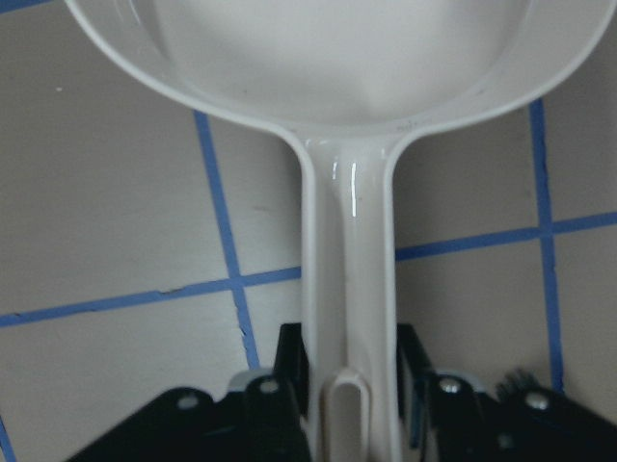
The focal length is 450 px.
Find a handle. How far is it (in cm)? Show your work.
Pixel: (348, 244)
Edges: (303, 299), (394, 299)
Apparent size = 394 - 303 = 91 px
Actual size ~ 3.0 cm
Depth = focal length * actual size / apparent size = 450 * 3.0 / 91 = 14.8 cm
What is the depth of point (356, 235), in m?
0.15
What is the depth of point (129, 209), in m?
0.34
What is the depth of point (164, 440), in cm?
9.5
